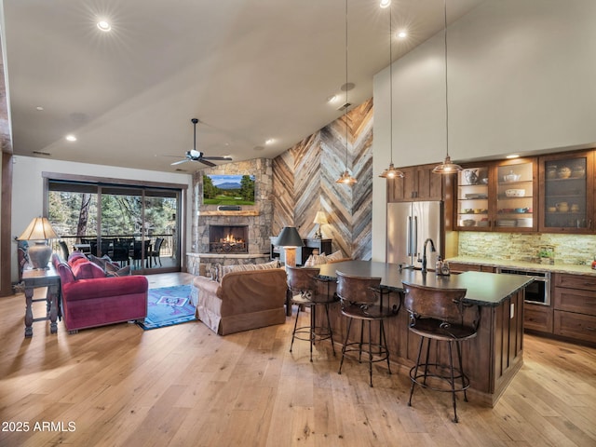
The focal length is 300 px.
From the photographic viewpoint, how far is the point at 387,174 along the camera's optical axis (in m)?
3.62

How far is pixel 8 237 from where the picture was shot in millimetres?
5953

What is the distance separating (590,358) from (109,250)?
31.3 feet

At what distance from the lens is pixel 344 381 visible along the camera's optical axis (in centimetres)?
278

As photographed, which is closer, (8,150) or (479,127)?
(479,127)

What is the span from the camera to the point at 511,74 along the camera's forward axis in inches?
162

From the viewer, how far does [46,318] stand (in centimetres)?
407

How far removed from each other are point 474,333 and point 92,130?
691 centimetres

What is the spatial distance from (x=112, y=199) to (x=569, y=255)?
31.7 feet

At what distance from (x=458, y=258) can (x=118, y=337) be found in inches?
200

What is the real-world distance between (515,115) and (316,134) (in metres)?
4.50

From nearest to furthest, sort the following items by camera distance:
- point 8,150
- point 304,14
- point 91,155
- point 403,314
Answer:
point 403,314 < point 304,14 < point 8,150 < point 91,155

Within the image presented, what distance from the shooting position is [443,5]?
13.8ft

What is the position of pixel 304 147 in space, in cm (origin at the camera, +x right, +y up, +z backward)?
(16, 206, -806)

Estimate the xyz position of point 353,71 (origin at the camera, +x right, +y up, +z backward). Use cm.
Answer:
(99, 272, -530)

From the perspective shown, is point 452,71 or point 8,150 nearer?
point 452,71

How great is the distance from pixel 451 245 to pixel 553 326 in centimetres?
165

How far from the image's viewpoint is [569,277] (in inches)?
143

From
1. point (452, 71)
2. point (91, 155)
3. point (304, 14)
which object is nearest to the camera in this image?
point (304, 14)

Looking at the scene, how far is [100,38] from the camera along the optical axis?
3523 millimetres

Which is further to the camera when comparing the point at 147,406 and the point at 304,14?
the point at 304,14

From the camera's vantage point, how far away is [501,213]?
4.48m

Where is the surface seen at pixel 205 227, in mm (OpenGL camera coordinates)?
(-2715, -123, -8711)
